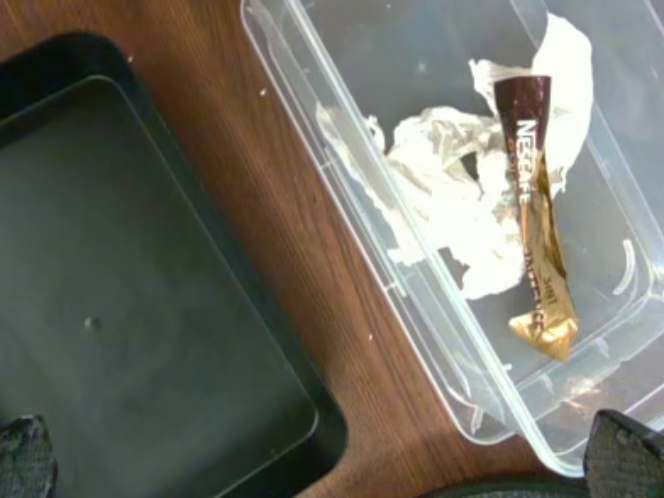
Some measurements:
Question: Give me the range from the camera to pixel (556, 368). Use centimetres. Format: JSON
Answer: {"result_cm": 36.1}

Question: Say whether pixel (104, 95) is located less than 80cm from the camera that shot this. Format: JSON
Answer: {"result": true}

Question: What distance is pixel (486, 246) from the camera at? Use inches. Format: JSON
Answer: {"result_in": 13.0}

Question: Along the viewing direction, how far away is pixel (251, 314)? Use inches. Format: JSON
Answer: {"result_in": 13.0}

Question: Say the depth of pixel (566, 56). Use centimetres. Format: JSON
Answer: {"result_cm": 33.8}

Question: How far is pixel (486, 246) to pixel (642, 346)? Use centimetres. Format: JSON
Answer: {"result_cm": 13.7}

